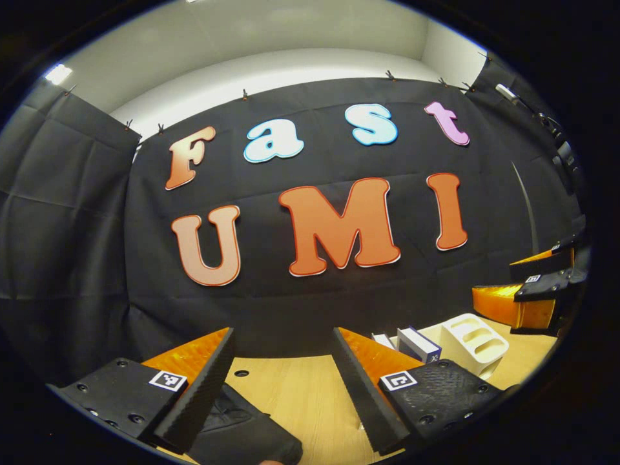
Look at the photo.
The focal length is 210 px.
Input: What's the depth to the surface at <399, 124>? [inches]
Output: 27.7 inches
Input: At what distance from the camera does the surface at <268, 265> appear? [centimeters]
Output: 70.3 centimeters
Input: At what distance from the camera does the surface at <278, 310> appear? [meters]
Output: 0.693 meters
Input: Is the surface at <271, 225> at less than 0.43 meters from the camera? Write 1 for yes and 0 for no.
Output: 0
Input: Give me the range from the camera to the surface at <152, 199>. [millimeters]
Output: 790 millimeters
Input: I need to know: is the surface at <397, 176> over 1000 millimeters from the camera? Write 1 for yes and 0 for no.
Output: 0
